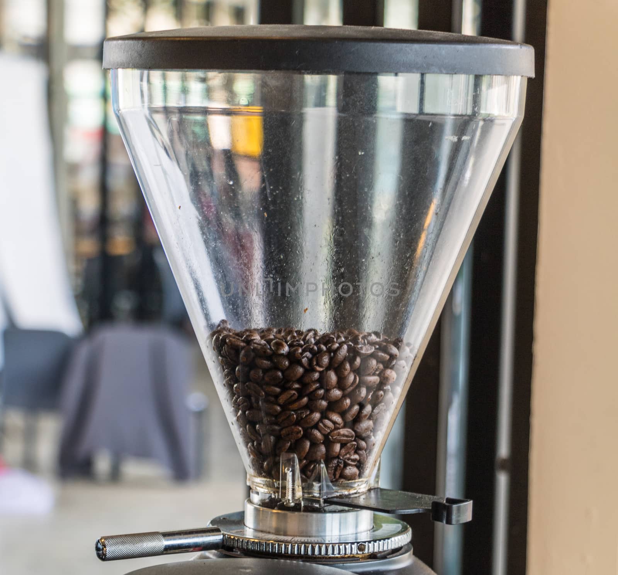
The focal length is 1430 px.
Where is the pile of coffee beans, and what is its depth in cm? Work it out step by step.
Location: (311, 394)
Endpoints: (224, 375), (391, 411)
Apparent span = √((391 − 224)² + (411 − 375)²) = 171 px
Actual span ≈ 7.7 cm
Distance = focal length × actual span ÷ apparent span = 1430 × 7.7 ÷ 171 = 64.4 cm
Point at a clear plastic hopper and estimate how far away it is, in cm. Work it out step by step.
Location: (314, 238)
Endpoints: (306, 494), (318, 68)
Apparent span = √((318 − 306)² + (494 − 68)²) = 426 px
Actual span ≈ 19.4 cm
Distance = focal length × actual span ÷ apparent span = 1430 × 19.4 ÷ 426 = 65.1 cm
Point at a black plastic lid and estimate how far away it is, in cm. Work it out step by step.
Location: (320, 52)
Endpoints: (103, 46), (533, 55)
Apparent span = √((533 − 103)² + (55 − 46)²) = 430 px
Actual span ≈ 17.9 cm
Distance = focal length × actual span ÷ apparent span = 1430 × 17.9 ÷ 430 = 59.5 cm
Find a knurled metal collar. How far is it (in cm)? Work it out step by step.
Location: (316, 545)
Endpoints: (223, 539), (410, 539)
Apparent span = 410 − 223 = 187 px
Actual span ≈ 8.3 cm
Distance = focal length × actual span ÷ apparent span = 1430 × 8.3 ÷ 187 = 63.5 cm
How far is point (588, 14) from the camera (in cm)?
70.5
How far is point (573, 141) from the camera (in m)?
0.72
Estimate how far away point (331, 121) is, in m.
0.63
